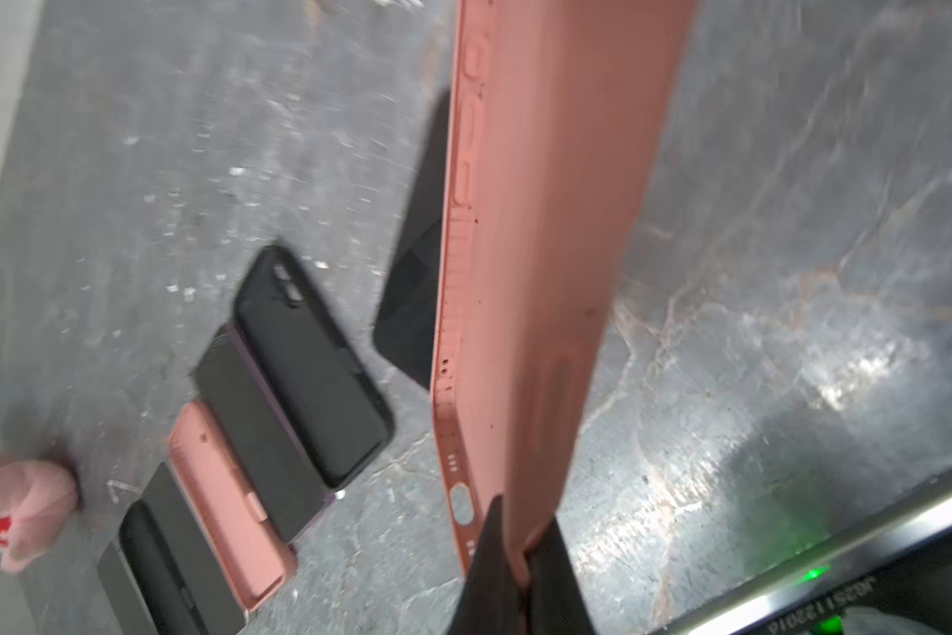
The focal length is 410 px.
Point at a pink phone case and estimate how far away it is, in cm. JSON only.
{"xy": [256, 561], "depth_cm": 30.8}
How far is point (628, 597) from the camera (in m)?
0.20
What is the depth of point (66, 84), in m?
0.39
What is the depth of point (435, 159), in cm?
22.2
